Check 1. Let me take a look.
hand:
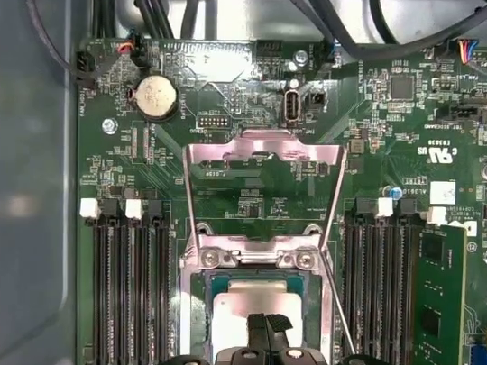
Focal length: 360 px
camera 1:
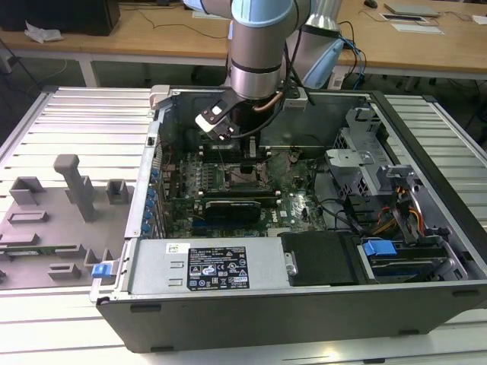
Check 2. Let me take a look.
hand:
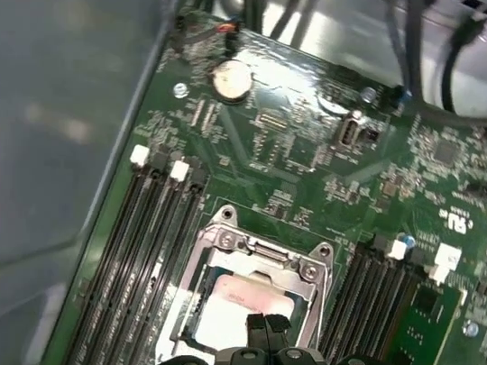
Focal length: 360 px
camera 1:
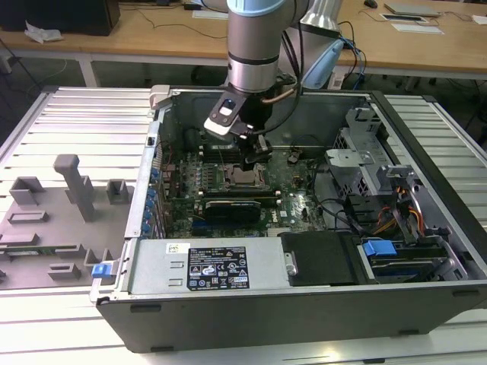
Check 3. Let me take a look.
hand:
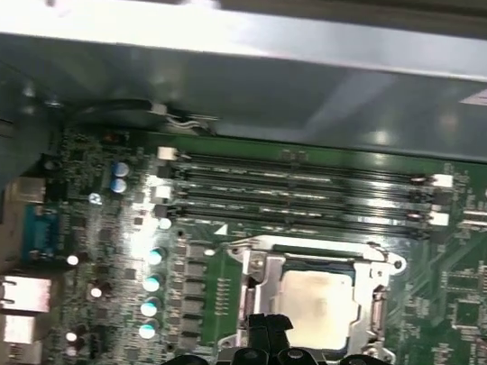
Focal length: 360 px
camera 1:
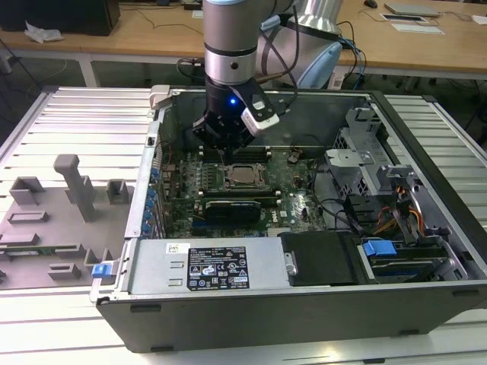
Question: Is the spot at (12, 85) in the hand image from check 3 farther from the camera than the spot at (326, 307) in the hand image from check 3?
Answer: no

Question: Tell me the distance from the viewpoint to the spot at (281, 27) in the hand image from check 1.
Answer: 194mm.

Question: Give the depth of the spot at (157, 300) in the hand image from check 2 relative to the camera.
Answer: Around 186mm.

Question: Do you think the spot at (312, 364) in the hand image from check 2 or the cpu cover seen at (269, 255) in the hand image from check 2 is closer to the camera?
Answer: It's the spot at (312, 364) in the hand image from check 2.

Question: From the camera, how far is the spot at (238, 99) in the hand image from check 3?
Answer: Somewhere near 140mm.

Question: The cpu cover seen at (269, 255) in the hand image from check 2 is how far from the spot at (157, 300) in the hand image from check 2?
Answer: My estimate is 63mm.

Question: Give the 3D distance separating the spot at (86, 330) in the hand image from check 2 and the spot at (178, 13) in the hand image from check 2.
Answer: The distance is about 172mm.

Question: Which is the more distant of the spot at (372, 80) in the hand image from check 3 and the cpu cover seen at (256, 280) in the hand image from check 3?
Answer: The cpu cover seen at (256, 280) in the hand image from check 3 sits farther back.

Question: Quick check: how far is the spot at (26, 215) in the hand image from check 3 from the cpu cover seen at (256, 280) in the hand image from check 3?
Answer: My estimate is 130mm.

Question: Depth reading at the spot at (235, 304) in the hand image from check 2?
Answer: It's 180mm away.

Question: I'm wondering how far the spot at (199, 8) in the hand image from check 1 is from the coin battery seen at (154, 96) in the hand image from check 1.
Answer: 60mm

